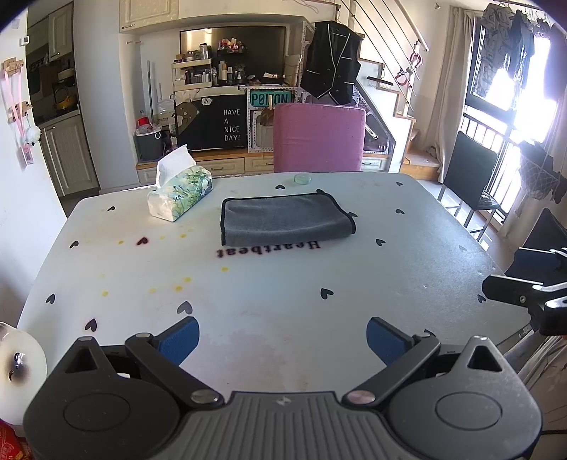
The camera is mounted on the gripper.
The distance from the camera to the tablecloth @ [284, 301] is 462 mm.
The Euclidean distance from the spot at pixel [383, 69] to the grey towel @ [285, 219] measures 2106 mm.
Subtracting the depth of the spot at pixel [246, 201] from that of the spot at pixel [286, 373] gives -299 mm.
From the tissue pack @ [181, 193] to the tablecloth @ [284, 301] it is 368 mm.
